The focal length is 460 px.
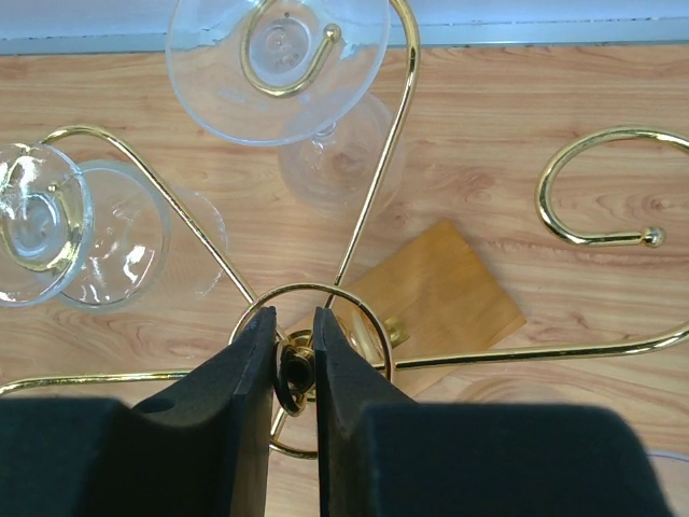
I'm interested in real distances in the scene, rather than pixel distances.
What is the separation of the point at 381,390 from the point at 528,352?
1.302ft

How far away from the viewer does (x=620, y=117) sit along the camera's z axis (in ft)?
1.460

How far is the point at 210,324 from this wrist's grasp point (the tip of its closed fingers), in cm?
37.3

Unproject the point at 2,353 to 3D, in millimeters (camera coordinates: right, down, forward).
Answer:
(-419, 117, 537)

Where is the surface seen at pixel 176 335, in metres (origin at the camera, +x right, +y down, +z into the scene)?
(-0.186, 0.085, 0.500)

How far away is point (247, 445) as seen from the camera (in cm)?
7.5

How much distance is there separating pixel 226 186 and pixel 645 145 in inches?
16.24

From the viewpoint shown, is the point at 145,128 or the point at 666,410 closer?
the point at 666,410

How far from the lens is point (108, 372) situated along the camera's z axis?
1.672 feet

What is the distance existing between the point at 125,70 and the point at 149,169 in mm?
148

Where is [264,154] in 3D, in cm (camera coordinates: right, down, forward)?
(-8.9, -11.4, 50.3)

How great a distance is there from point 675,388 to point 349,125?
38.3cm

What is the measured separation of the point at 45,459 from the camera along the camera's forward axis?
0.097 feet

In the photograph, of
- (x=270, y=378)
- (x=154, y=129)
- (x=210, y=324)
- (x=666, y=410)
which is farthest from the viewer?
(x=154, y=129)

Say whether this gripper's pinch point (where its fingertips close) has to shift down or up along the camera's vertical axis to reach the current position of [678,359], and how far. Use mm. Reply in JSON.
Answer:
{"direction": "down", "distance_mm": 68}

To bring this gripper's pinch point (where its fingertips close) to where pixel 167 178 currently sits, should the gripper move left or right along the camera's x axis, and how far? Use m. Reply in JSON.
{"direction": "left", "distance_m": 0.189}

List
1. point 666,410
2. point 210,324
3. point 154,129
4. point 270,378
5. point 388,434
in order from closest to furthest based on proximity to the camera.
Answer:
point 388,434 < point 270,378 < point 666,410 < point 210,324 < point 154,129

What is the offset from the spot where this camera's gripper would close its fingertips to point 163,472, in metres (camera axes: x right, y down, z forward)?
(-0.002, 0.002, -0.104)

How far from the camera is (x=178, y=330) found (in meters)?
0.500

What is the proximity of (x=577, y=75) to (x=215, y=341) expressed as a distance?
1.475ft

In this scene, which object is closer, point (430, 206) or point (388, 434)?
point (388, 434)

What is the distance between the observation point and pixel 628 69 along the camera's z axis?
1.469ft

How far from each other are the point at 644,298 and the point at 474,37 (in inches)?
11.77

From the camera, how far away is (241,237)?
498 mm

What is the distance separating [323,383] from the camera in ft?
0.294

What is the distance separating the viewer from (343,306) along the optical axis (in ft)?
1.507

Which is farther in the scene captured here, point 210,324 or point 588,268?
point 210,324
